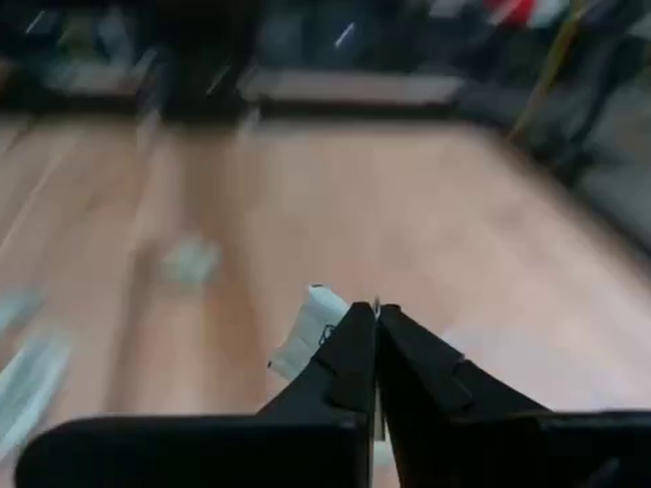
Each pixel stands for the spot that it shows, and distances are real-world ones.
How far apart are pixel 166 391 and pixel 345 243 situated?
18.7cm

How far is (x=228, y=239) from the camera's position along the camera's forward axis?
1.194ft

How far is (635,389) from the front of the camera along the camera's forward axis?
0.870 feet

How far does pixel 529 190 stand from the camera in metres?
0.49

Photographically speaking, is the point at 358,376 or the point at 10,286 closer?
the point at 358,376

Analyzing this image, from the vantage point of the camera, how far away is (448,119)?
68.2 centimetres

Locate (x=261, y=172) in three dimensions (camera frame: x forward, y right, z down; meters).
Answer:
(0.470, -0.068, -0.076)

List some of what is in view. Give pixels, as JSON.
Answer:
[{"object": "scrap", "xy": [305, 340]}]

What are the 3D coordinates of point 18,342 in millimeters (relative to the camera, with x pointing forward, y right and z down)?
(258, -178, 57)

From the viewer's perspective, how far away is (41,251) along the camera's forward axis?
329mm

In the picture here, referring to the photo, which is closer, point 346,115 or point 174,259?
point 174,259

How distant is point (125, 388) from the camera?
23.9 centimetres

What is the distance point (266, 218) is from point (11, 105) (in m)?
0.37

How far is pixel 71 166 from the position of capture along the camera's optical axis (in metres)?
0.45

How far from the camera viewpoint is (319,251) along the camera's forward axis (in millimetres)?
360

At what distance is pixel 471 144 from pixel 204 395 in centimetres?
49.9

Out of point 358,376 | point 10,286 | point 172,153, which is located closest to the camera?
point 358,376

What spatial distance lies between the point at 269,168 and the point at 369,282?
0.21 metres
